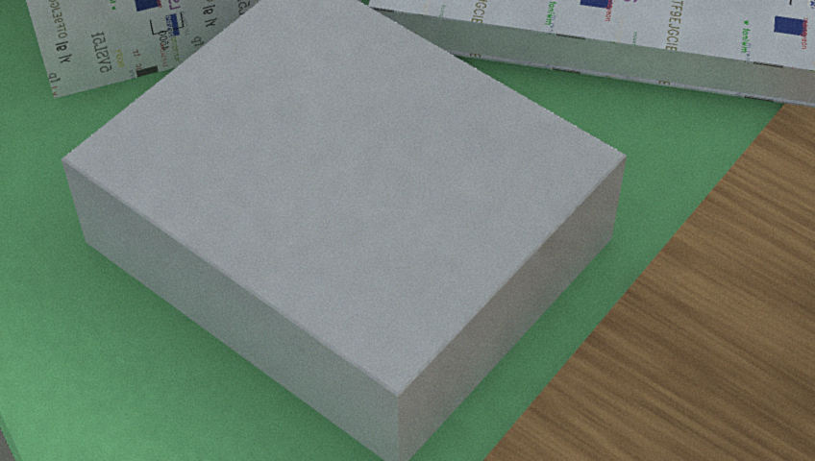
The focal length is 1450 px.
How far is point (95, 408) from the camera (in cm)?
49.0
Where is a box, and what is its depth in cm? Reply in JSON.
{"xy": [348, 210], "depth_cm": 47.9}
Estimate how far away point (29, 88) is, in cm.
57.9
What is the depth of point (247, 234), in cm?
47.3
